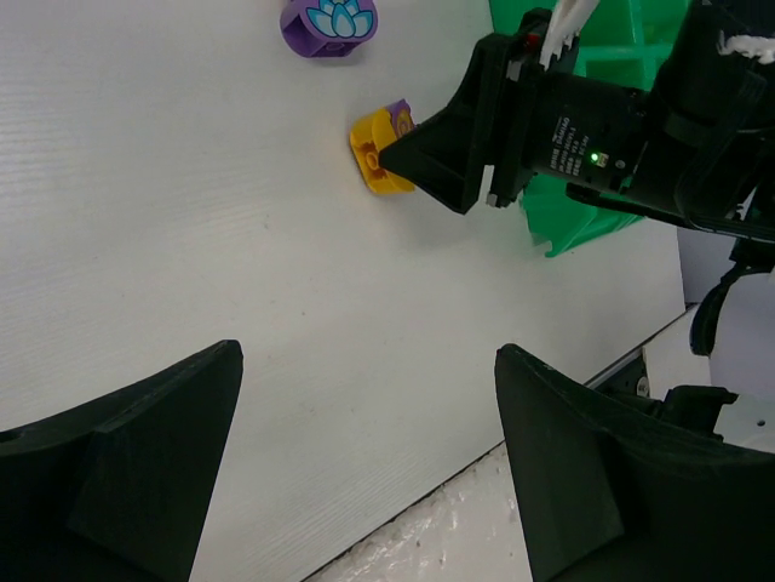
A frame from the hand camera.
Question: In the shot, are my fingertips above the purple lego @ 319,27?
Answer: No.

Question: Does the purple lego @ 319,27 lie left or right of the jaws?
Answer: The lateral correction needed for the purple lego @ 319,27 is to the left.

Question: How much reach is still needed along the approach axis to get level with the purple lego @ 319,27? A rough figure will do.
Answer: The forward offset of the purple lego @ 319,27 from the gripper's fingertips along the approach axis is 25 cm.

